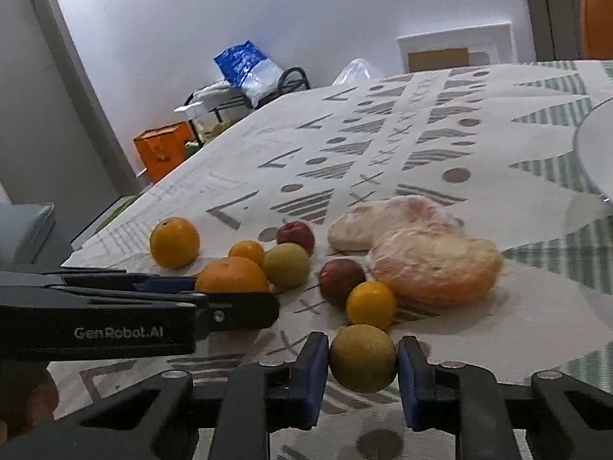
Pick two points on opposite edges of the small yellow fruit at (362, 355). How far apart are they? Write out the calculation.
Actual size ≈ 2.0 cm
Opposite edges: (362, 325), (362, 392)
Apparent size = 392 − 325 = 67 px
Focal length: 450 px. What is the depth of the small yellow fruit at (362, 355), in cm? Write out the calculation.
Distance from the camera = focal length × actual size ÷ apparent size = 450 × 2.0 ÷ 67 = 13.4 cm
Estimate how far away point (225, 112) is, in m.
2.023
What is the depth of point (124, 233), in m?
0.387
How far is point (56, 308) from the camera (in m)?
0.123
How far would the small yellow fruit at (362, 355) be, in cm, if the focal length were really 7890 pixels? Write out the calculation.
Distance from the camera = focal length × actual size ÷ apparent size = 7890 × 2.0 ÷ 67 = 235.5 cm
